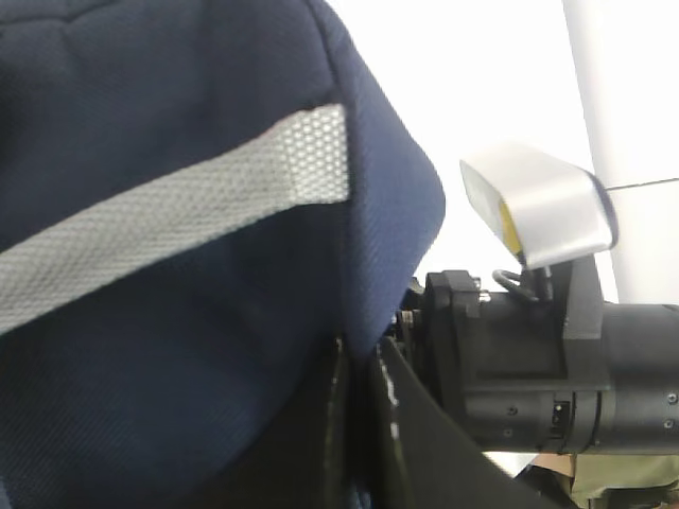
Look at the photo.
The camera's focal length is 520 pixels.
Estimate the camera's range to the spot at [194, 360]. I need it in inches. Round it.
5 inches
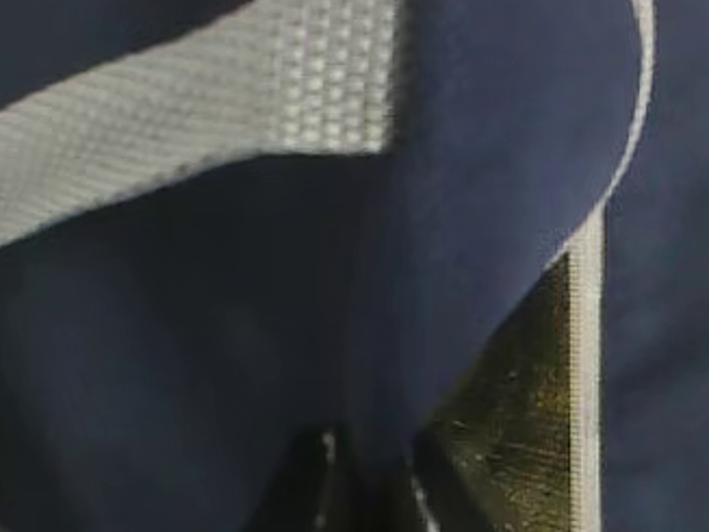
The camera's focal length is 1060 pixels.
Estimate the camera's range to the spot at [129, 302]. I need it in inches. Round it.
6 inches
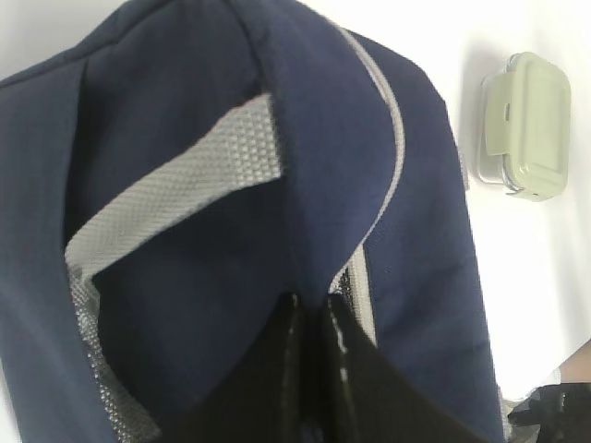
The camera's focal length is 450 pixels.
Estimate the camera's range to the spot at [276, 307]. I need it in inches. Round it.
4 inches
